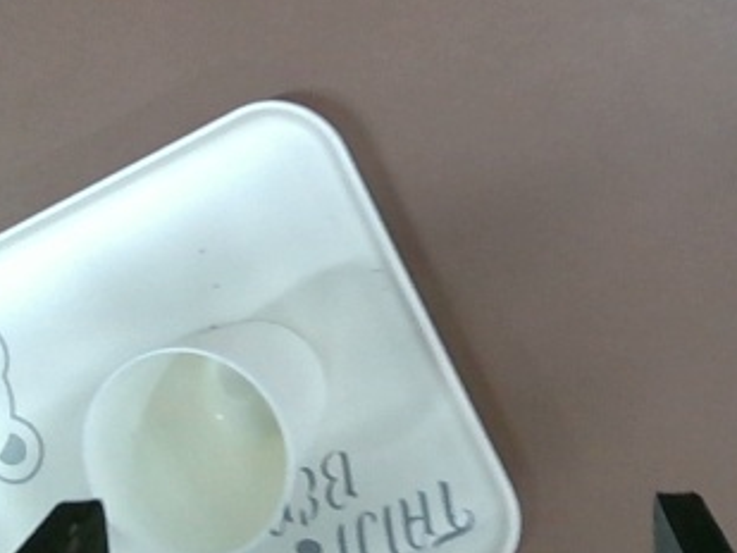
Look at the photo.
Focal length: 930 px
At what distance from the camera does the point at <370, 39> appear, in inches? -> 14.6 in or so.
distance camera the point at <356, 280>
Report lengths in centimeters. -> Depth: 38.9 cm.
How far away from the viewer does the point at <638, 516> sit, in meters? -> 0.385 m.
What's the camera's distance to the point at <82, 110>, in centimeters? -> It's 40.4 cm away.
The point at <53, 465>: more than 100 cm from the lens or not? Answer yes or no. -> no
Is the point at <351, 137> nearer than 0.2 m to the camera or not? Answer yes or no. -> no
